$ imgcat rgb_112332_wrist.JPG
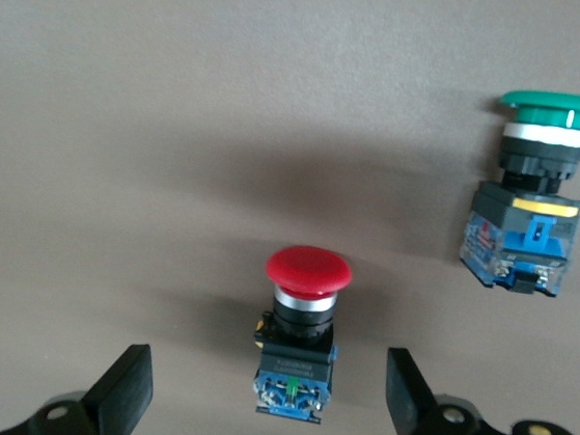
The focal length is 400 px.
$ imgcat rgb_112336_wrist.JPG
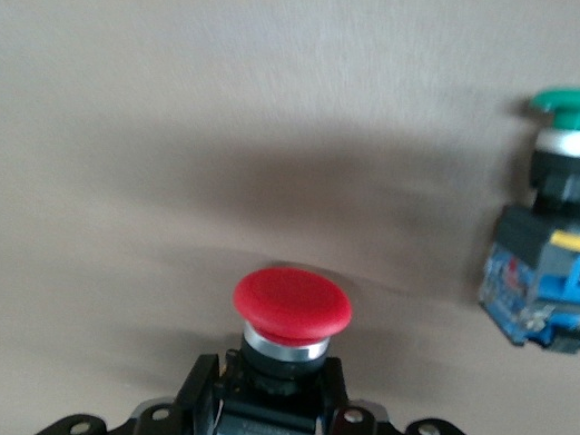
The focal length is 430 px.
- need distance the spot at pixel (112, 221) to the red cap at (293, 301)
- 3.3 inches
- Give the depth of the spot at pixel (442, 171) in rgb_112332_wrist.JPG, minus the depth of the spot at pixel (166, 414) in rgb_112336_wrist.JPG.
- 2.6 inches
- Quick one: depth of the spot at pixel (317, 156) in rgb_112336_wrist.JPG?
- 6.3 inches
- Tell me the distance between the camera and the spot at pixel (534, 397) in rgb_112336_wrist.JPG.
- 6.7 inches
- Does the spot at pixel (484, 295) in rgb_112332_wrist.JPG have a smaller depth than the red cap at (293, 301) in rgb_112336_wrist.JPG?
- no
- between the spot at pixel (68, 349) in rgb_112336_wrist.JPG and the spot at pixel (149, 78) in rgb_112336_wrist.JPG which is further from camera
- the spot at pixel (68, 349) in rgb_112336_wrist.JPG
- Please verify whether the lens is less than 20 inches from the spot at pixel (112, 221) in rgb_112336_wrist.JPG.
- yes
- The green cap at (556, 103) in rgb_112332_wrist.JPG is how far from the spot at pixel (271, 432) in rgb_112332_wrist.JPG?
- 8.5 inches
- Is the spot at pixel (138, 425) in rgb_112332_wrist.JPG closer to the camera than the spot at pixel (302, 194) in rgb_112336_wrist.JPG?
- no
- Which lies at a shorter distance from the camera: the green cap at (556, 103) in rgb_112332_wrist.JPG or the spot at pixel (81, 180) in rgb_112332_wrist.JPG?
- the green cap at (556, 103) in rgb_112332_wrist.JPG
